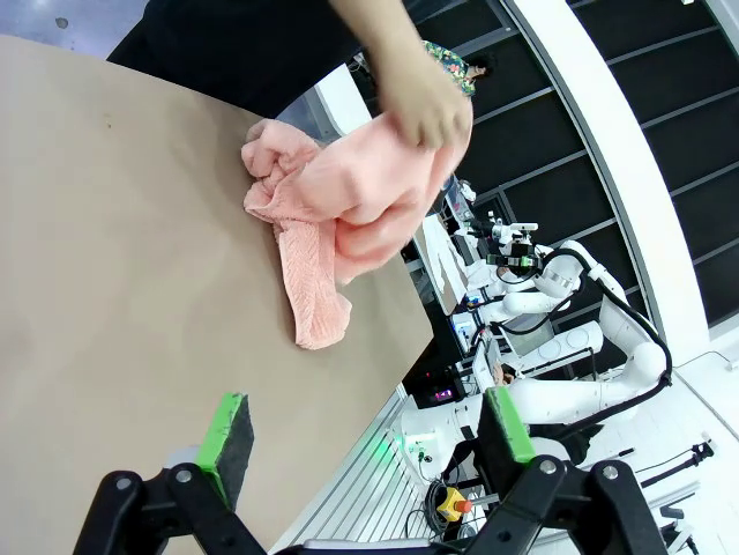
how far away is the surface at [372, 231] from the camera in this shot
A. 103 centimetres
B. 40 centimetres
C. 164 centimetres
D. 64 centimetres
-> D
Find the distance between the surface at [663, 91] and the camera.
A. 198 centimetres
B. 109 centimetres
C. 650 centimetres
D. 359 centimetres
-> D
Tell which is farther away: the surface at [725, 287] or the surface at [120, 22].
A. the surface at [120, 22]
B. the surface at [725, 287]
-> B
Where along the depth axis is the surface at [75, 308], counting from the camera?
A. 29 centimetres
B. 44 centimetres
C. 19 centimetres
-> A
